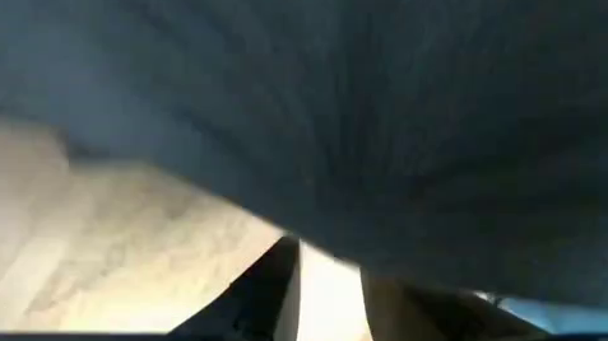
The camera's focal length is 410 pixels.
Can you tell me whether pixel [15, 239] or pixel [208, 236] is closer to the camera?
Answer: pixel [15, 239]
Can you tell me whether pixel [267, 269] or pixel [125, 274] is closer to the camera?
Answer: pixel [267, 269]
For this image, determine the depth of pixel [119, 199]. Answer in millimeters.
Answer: 110 mm
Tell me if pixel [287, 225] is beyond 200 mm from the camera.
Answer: no
